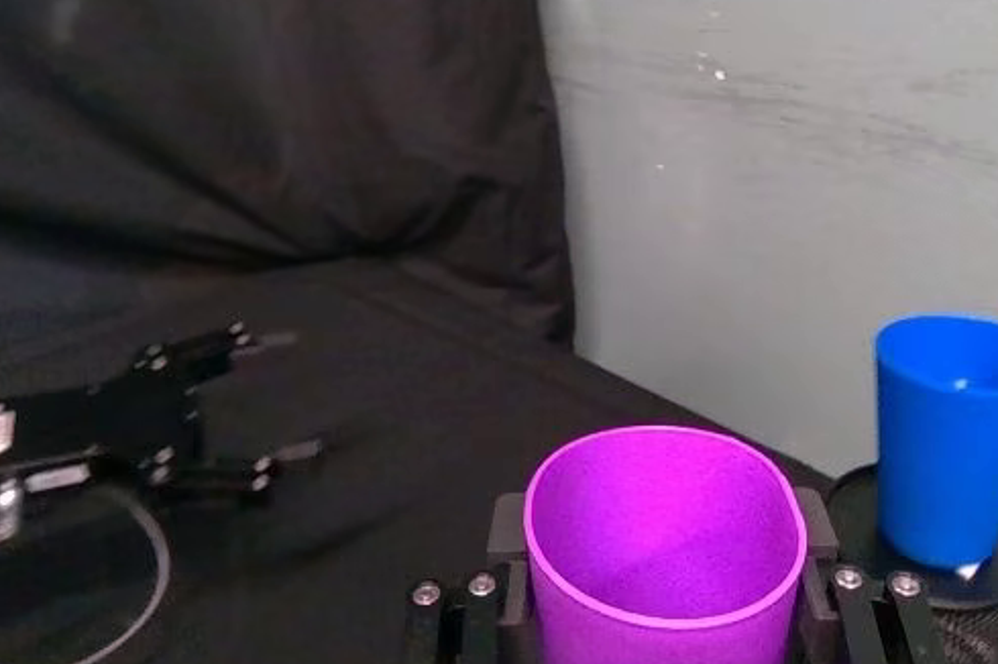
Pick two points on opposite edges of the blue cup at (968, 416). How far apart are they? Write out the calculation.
Actual size ≈ 9.3 cm
Edges: (968, 316), (968, 563)
Size in pixels = 563 - 316 = 247 px
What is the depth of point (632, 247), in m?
0.993
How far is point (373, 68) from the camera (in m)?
0.765
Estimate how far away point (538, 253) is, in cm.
91.1
